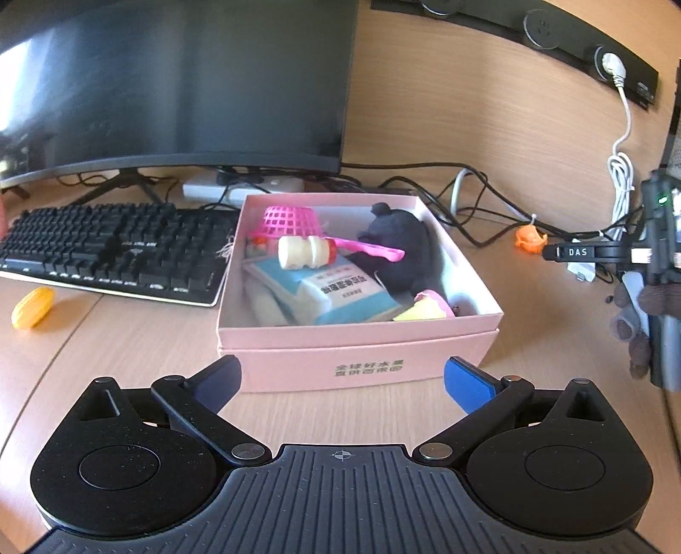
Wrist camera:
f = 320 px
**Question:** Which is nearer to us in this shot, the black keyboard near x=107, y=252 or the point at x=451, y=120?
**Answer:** The black keyboard near x=107, y=252

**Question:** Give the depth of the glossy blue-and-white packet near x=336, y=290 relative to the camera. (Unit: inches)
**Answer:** 10 inches

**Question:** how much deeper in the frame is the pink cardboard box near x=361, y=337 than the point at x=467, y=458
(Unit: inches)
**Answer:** 5 inches

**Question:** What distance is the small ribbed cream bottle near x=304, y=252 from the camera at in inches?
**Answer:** 9 inches

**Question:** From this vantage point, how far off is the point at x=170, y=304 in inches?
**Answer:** 11 inches

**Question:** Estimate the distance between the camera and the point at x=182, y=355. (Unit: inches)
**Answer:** 9 inches

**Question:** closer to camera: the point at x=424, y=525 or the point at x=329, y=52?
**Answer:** The point at x=424, y=525

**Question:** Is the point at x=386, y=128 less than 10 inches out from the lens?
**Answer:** No

